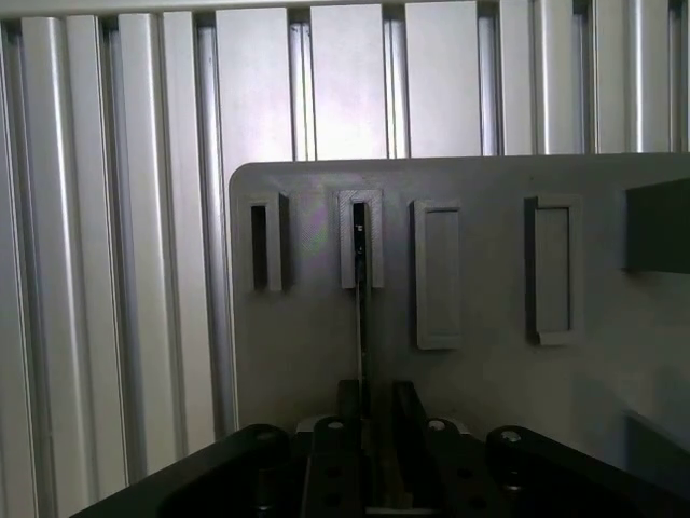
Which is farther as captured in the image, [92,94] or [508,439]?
[92,94]

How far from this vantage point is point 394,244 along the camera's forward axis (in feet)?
0.562

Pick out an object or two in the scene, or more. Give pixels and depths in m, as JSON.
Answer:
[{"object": "grey holder plate", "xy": [485, 378], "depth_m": 0.175}]

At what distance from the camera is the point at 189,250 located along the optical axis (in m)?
0.180

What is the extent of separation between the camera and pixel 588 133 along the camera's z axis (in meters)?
0.180

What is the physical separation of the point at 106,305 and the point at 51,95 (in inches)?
3.60

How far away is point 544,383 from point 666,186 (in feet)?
0.287

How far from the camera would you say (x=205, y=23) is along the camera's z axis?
7.06 inches

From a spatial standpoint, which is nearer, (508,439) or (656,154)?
(508,439)

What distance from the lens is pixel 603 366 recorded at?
17.5 centimetres

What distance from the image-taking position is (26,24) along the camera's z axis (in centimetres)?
17.5

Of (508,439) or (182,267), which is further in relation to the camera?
(182,267)

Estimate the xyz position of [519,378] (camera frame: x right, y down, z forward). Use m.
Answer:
(0.072, 0.047, 0.175)

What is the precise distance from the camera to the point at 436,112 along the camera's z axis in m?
0.178

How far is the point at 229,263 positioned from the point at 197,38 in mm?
97

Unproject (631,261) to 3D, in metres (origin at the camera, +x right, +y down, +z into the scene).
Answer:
(0.117, -0.001, 0.171)

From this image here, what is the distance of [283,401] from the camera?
174mm

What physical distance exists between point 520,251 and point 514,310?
24 millimetres
